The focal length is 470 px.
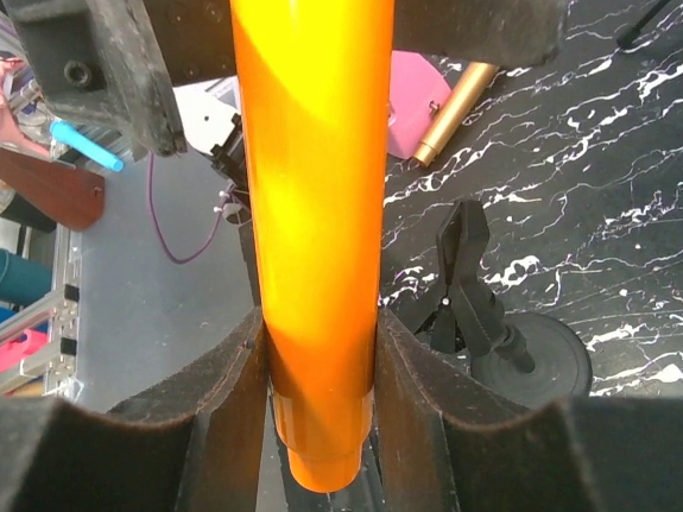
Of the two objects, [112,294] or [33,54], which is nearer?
[33,54]

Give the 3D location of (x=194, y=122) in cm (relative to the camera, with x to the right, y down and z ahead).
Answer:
(-18.0, -16.3, 56.4)

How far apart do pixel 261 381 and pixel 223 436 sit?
0.043 meters

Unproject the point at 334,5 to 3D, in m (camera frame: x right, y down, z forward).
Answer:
(-0.001, -0.044, 0.081)

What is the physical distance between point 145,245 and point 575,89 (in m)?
0.702

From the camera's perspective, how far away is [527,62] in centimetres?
9.9

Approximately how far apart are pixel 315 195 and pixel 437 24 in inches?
2.36

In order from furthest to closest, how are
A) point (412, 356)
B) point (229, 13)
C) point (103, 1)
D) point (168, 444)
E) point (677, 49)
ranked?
1. point (677, 49)
2. point (229, 13)
3. point (412, 356)
4. point (103, 1)
5. point (168, 444)

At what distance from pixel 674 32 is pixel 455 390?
619 millimetres

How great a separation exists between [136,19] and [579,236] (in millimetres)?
498

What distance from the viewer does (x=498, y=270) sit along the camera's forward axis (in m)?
0.512

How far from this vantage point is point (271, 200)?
101mm

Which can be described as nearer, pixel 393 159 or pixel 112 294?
pixel 393 159

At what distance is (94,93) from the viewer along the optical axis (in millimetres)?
121

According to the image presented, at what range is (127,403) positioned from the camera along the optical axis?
0.072 m

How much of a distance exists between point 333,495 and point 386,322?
17.59 inches

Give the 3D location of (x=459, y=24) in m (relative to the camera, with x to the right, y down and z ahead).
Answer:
(0.028, -0.056, 0.113)

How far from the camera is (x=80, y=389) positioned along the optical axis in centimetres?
76.4

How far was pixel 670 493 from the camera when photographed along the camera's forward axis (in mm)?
30

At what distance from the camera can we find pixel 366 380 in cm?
13.5

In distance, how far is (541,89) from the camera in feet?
1.869

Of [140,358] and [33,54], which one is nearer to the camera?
[33,54]

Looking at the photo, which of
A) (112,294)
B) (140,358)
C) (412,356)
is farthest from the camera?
(112,294)
